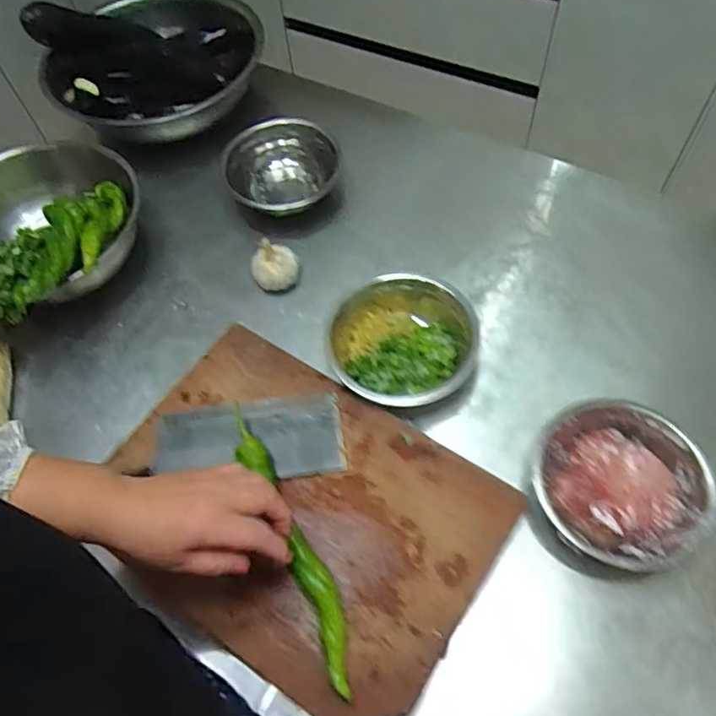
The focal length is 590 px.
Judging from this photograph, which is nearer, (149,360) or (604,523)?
(604,523)

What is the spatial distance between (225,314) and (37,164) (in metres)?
0.391

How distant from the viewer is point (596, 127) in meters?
1.560

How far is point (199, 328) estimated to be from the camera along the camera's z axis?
75.2 cm

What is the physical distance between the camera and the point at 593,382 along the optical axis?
684mm

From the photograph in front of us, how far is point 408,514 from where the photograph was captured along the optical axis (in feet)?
1.927

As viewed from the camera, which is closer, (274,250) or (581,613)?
(581,613)

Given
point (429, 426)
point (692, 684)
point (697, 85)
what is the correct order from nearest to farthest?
point (692, 684)
point (429, 426)
point (697, 85)

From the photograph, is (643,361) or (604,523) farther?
(643,361)

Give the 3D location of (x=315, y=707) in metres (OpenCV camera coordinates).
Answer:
(-0.037, 0.309, 0.519)

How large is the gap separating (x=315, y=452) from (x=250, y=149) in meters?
0.490

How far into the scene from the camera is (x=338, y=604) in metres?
0.532

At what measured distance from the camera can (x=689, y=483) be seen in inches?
21.94

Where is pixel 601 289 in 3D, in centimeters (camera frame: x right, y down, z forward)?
(31.3, -8.8, 74.9)

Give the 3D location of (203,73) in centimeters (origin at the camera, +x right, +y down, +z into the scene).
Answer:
(-24.9, -45.7, 94.9)

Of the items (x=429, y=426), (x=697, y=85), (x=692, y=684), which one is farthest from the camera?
(x=697, y=85)

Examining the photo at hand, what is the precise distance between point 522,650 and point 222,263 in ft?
1.917

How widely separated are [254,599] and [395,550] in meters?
0.140

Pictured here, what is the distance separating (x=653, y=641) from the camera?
21.06 inches

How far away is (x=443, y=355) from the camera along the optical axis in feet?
2.254

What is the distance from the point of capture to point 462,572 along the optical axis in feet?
1.830

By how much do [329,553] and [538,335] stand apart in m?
0.359

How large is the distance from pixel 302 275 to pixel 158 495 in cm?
39.3
